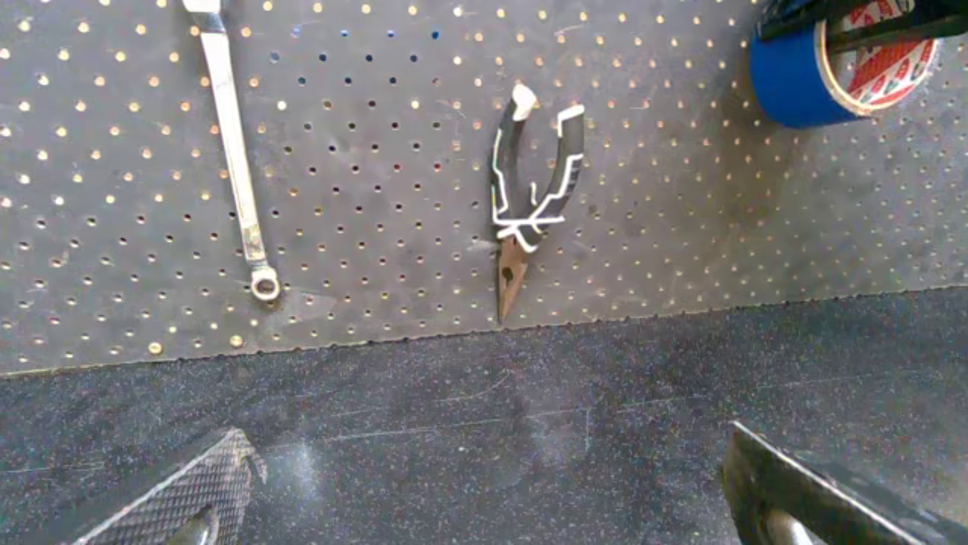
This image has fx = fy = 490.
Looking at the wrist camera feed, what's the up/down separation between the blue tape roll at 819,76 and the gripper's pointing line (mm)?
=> up: 50
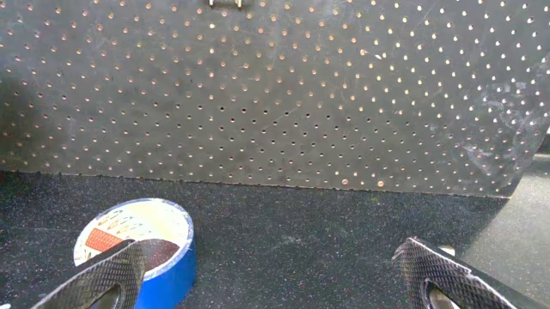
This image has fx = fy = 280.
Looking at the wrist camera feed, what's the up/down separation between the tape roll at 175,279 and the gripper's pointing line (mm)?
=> down: 112
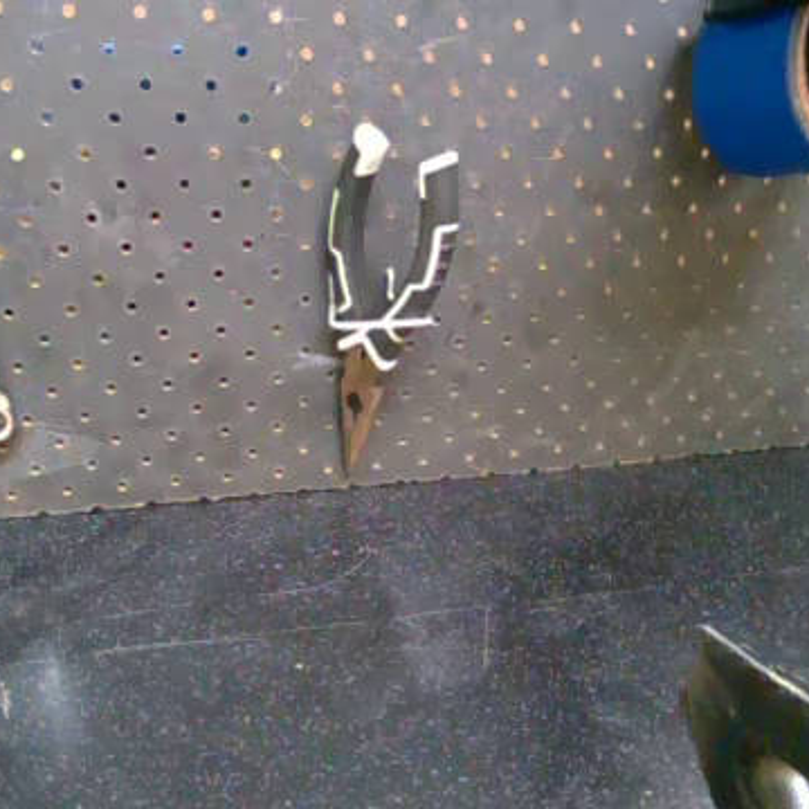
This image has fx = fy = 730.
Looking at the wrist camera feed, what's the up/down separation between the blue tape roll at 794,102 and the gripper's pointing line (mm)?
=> up: 54
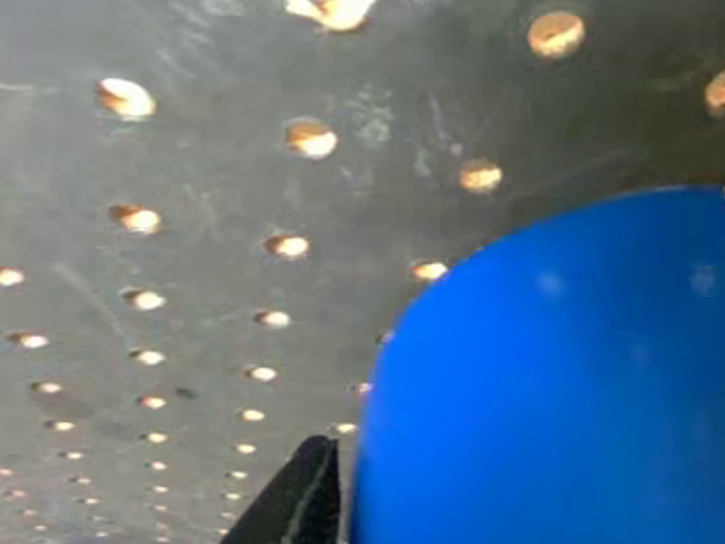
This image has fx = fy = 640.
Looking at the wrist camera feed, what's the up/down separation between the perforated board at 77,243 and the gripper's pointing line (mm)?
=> up: 30
